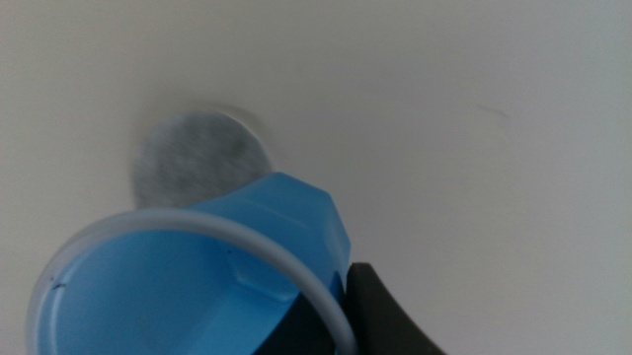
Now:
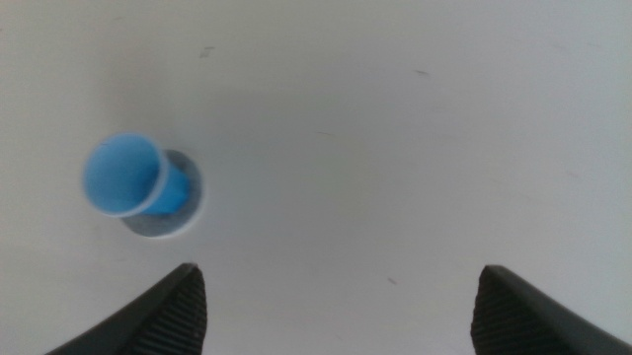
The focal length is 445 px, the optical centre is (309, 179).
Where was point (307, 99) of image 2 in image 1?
[472, 23]
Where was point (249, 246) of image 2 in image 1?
hidden
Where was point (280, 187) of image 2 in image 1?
[405, 191]
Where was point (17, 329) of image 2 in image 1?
out of view
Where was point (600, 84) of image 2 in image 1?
out of view
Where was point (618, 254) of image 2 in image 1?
out of view
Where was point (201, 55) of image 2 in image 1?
out of view
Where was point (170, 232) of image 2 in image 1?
hidden
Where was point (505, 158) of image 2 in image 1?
out of view
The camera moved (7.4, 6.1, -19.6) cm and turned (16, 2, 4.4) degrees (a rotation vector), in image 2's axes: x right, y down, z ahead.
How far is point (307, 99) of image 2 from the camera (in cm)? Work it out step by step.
Same point in image 1: (472, 23)
Lens distortion: small
Corrected for the turn = (472, 23) rotated by (-16, -2, -4.4) degrees = (439, 144)
Shift in x = 439 - 307 = 132 px
Pixels from centre = 439 - 309 = 130 px
Depth = (focal length × move right - pixels from centre × move ahead) / shift = (445 × 7.4 - 130 × (-19.6)) / 132 = (3293 - (-2548)) / 132 = 5841 / 132 = 44.2 cm
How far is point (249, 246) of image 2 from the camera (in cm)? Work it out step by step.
Same point in image 1: hidden, so can't triangulate
Depth ≈ 42.1 cm
